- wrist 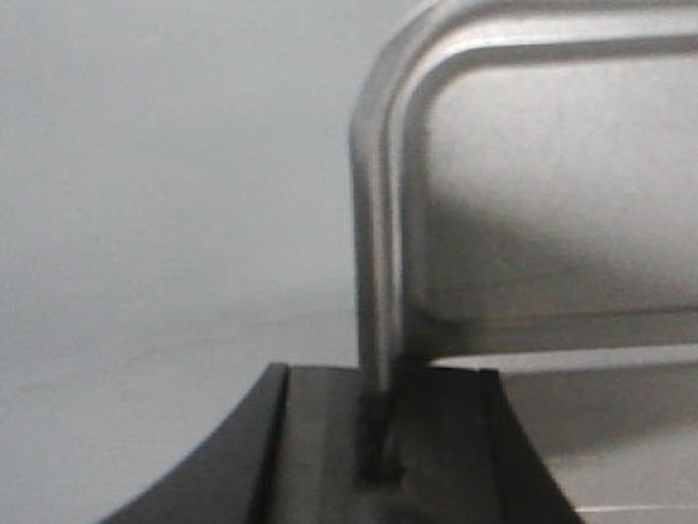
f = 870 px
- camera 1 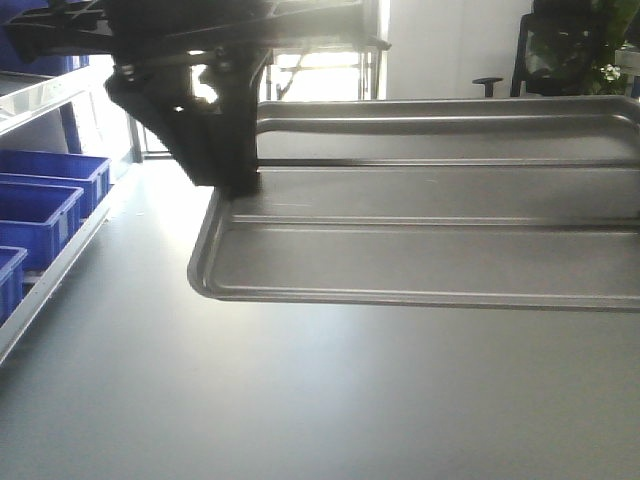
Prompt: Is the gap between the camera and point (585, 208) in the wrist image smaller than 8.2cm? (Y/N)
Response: N

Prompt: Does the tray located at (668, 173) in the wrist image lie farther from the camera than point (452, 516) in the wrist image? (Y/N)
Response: Y

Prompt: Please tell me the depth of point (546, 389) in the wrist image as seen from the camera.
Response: It's 16.6cm away.

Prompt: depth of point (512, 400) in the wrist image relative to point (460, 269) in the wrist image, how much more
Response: by 2.0cm

